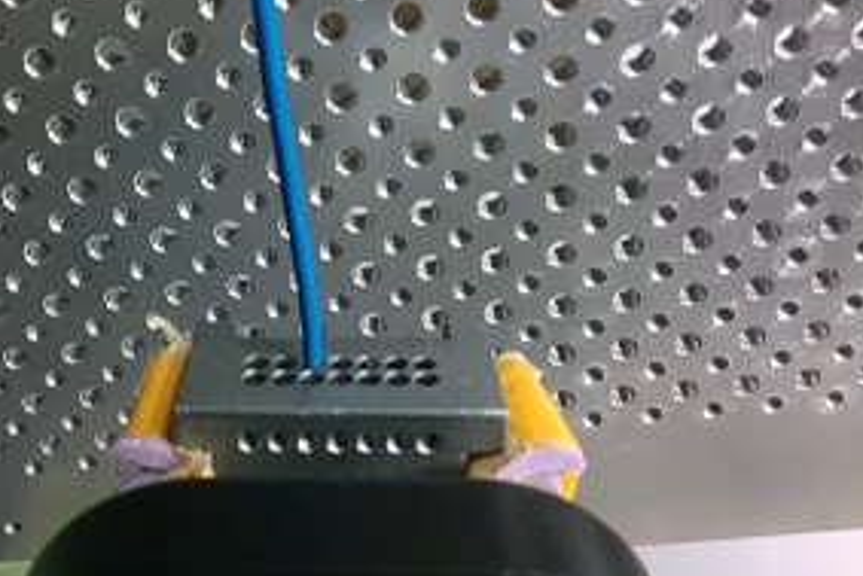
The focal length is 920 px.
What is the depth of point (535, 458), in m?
0.12
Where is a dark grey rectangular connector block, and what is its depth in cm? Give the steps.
Position in the image: (391, 412)
Opposite edges: (178, 402), (504, 414)
Span in the image = √((504 − 178)² + (414 − 402)²) = 326 px
True span ≈ 4.1 cm
Distance = focal length × true span ÷ span in the image = 920 × 4.1 ÷ 326 = 11.6 cm
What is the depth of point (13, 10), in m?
0.24
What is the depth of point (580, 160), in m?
0.26
